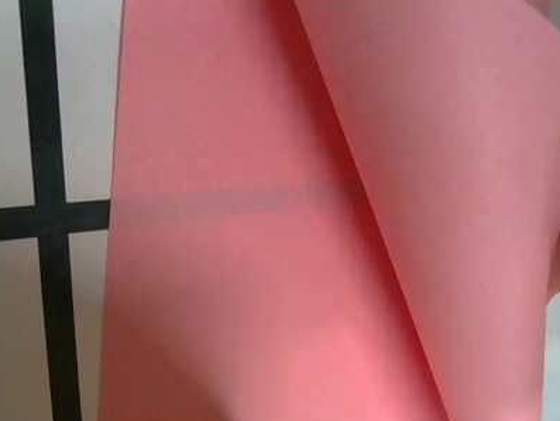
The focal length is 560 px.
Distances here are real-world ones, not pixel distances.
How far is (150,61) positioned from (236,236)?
29 mm

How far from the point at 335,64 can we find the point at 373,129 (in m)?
0.01

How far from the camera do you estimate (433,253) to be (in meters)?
0.09

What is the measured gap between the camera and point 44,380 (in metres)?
0.07

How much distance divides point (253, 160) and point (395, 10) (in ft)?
0.09

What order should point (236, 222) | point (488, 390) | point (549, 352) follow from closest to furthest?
point (236, 222), point (488, 390), point (549, 352)

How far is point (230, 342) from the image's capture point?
8.8cm

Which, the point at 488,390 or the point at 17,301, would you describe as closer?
the point at 17,301

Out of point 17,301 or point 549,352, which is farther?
point 549,352

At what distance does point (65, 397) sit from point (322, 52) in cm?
6.0

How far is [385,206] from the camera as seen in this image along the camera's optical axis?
0.09 meters

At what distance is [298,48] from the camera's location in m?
0.09

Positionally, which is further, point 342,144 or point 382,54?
point 342,144

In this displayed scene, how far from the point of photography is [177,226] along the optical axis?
8.0 centimetres

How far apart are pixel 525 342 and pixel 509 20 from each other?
0.06m

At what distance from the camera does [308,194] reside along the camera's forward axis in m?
0.10

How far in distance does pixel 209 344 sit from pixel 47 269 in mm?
29

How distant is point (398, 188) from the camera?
0.292 ft

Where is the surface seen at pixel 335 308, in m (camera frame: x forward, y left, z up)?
(0.102, -0.010, -0.018)

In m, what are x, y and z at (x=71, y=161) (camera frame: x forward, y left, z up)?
(0.069, 0.026, 0.006)

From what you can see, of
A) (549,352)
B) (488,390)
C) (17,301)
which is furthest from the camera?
(549,352)

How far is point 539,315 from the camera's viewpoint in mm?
103

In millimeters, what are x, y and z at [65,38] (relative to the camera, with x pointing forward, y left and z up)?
(67, 26, 21)
